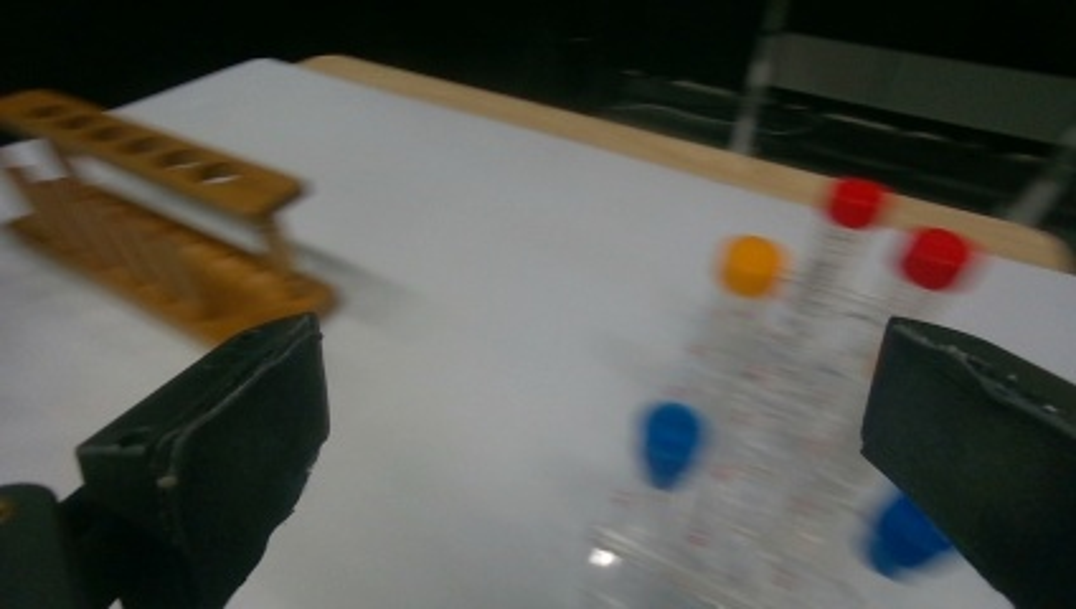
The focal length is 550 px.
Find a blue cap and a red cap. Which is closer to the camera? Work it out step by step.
Blue cap: pixel (671, 430), depth: about 13.1 cm
Red cap: pixel (935, 260), depth: about 16.7 cm
Compare the depths: 13.1 < 16.7
Closer to the camera: blue cap
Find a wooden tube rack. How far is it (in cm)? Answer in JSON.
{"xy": [219, 288], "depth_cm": 32.2}
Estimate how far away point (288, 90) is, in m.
0.58
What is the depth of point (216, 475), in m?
0.06
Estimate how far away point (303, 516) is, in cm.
23.5
